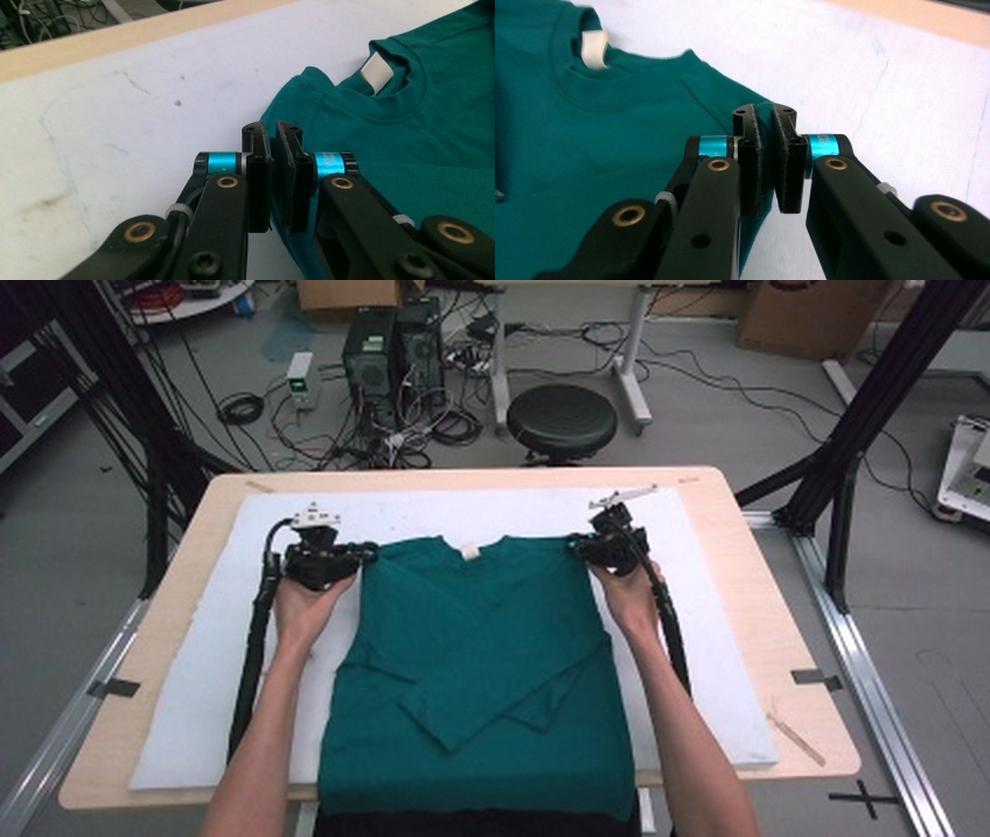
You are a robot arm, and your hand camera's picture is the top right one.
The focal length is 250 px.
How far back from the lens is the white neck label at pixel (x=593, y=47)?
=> 20.7 centimetres, roughly.
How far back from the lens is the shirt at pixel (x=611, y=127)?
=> 18.6 centimetres, roughly.
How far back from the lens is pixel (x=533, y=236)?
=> 15.3 centimetres, roughly.
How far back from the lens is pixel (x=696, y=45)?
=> 23.1 centimetres, roughly.
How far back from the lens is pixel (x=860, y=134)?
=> 17.7 centimetres, roughly.
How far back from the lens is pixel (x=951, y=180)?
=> 15.8 centimetres, roughly.
